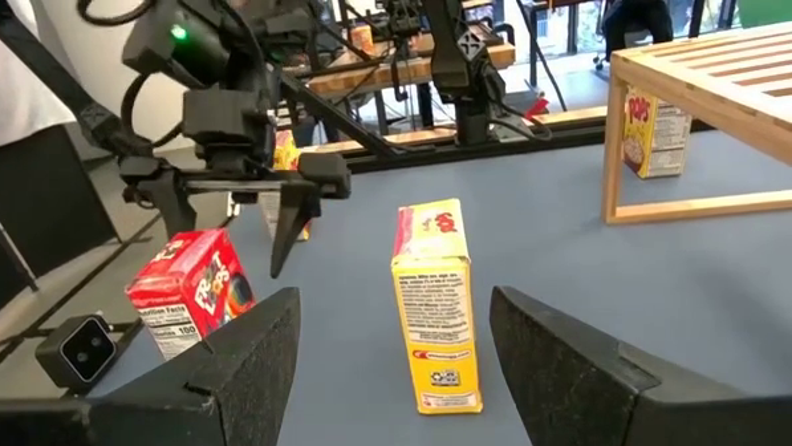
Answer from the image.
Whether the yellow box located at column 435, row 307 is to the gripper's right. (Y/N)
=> Y
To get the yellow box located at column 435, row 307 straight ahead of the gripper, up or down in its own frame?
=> Down
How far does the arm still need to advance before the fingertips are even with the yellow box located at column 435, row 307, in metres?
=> About 0.115 m
